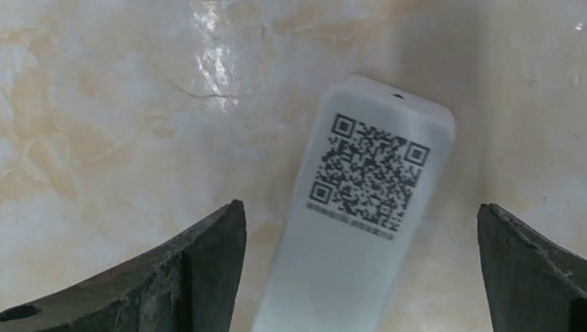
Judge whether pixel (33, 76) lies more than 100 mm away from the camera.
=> yes
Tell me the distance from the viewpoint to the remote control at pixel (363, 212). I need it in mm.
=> Depth: 135 mm.
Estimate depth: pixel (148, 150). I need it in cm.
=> Estimated at 17.1 cm.
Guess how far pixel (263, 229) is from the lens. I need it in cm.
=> About 17.1 cm from the camera.
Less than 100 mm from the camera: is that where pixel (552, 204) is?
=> no
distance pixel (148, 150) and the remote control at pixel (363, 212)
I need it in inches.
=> approx 3.0 in
